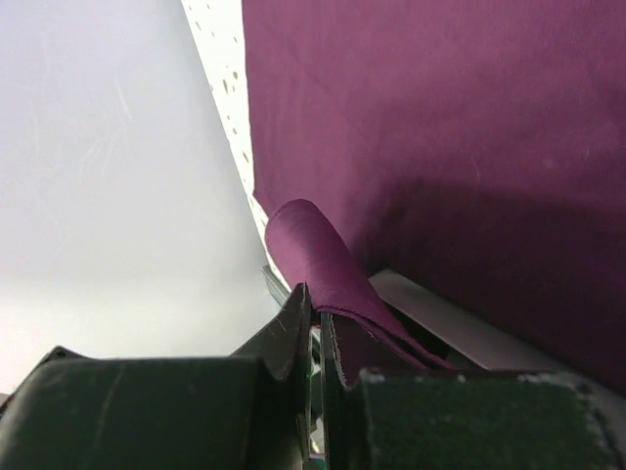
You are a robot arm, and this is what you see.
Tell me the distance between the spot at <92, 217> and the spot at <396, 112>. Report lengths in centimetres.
55.1 centimetres.

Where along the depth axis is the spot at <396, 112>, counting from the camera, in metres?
0.215 metres.

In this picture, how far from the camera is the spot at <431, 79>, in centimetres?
18.2 centimetres.

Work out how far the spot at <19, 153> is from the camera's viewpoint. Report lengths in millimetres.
508 millimetres.

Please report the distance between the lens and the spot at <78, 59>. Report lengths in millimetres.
492 millimetres.

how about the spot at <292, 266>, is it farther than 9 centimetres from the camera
Yep.

